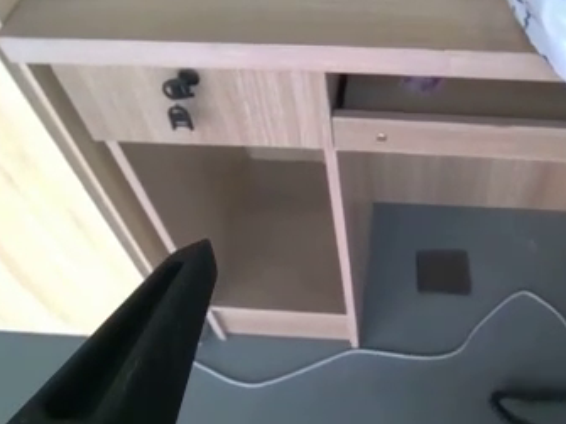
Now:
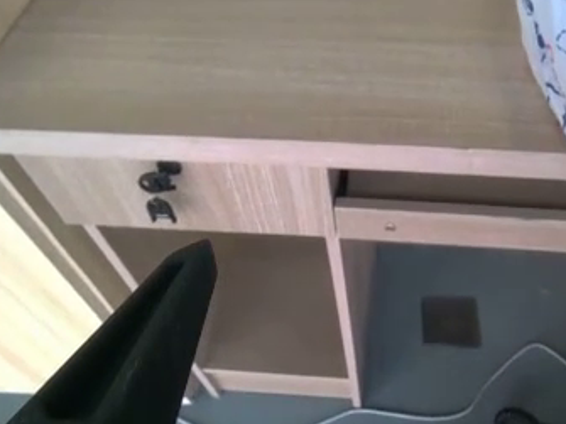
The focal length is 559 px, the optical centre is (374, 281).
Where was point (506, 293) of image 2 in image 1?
[496, 245]
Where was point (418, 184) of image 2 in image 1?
[405, 97]
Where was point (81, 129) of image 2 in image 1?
[114, 36]
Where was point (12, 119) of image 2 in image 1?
[54, 29]
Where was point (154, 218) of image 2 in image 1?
[174, 127]
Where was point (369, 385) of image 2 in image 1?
[366, 329]
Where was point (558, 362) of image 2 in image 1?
[544, 307]
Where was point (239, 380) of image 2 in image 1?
[245, 320]
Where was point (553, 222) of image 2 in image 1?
[523, 129]
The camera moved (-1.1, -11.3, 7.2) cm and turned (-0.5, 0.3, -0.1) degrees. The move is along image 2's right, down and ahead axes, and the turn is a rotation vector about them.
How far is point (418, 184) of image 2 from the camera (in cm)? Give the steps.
Same point in image 1: (405, 97)
Lens distortion: small
Without the rotation = (405, 97) rotated by (0.5, -0.3, 0.1) degrees = (402, 92)
Disparity in y = 92 − 184 = -92 px
Pixels from centre = 92 − 281 = -189 px
Depth = (focal length × move down − pixels from centre × move ahead) ÷ disparity = (559 × (-11.3) − (-189) × 7.2) ÷ (-92) = (-6316.7 − (-1360.8)) ÷ (-92) = -4955.9 ÷ (-92) = 53.9 cm
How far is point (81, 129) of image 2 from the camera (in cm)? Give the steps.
Same point in image 1: (114, 36)
Lens distortion: small
Without the rotation = (114, 36) rotated by (0.5, -0.3, 0.1) degrees = (110, 29)
Disparity in y = 29 − 129 = -100 px
Pixels from centre = 29 − 281 = -252 px
Depth = (focal length × move down − pixels from centre × move ahead) ÷ disparity = (559 × (-11.3) − (-252) × 7.2) ÷ (-100) = (-6316.7 − (-1814.4)) ÷ (-100) = -4502.3 ÷ (-100) = 45.0 cm
